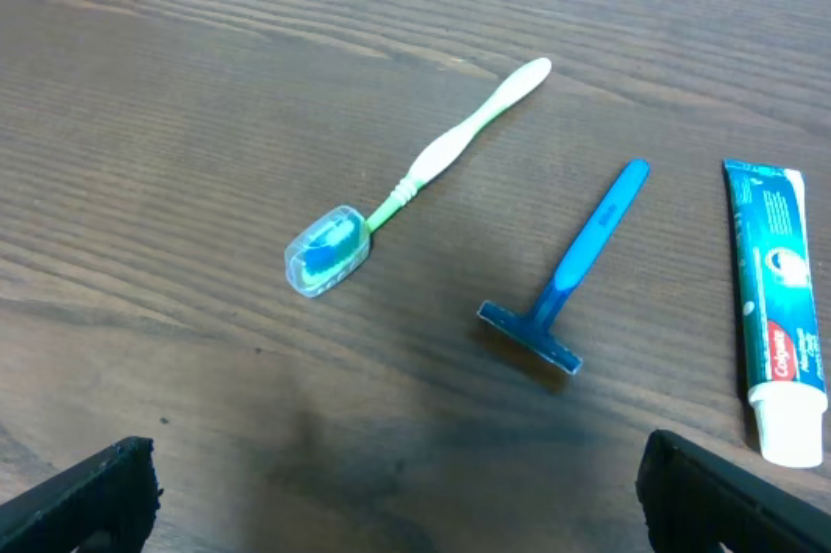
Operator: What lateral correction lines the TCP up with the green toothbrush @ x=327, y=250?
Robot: left by 2.3 centimeters
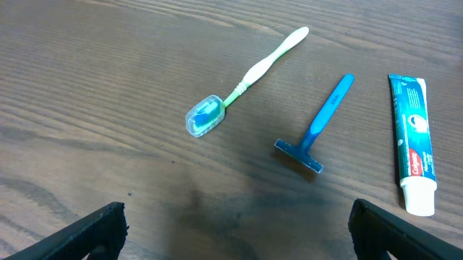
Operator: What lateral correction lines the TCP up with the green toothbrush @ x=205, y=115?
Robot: left by 2.3 centimeters
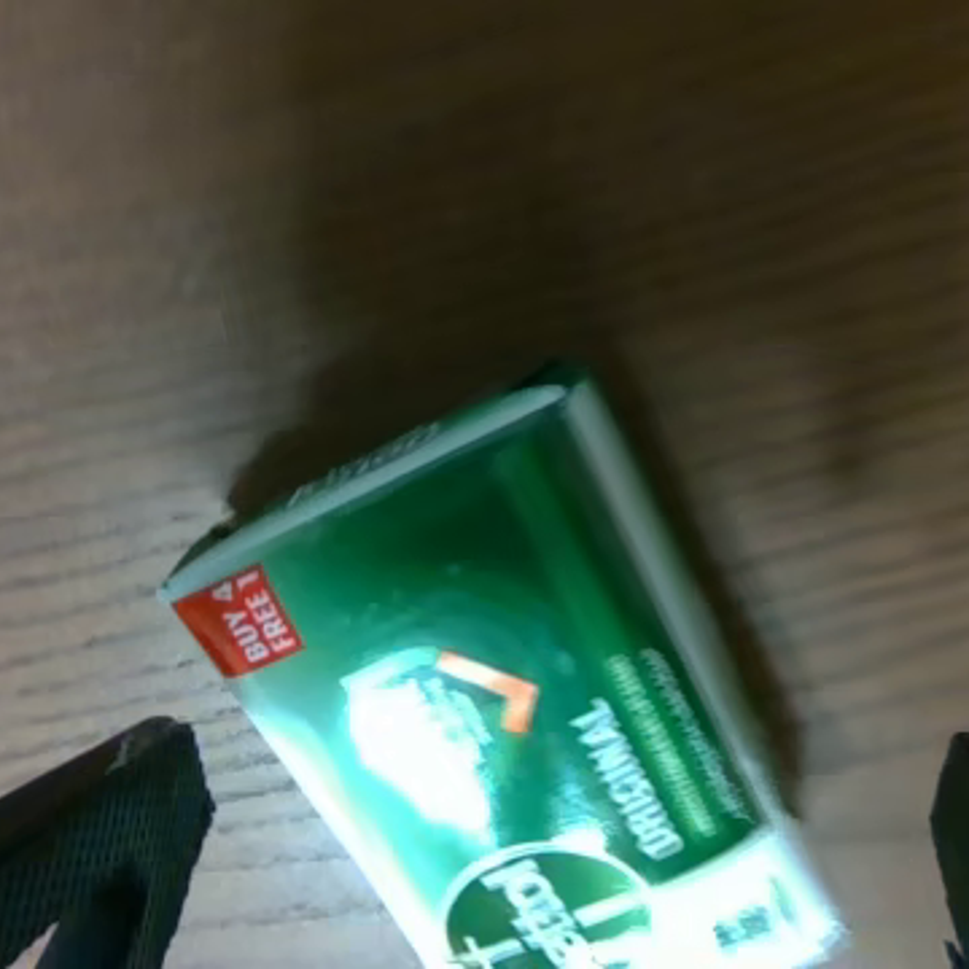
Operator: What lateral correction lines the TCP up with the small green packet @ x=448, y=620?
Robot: left by 1.2 centimeters
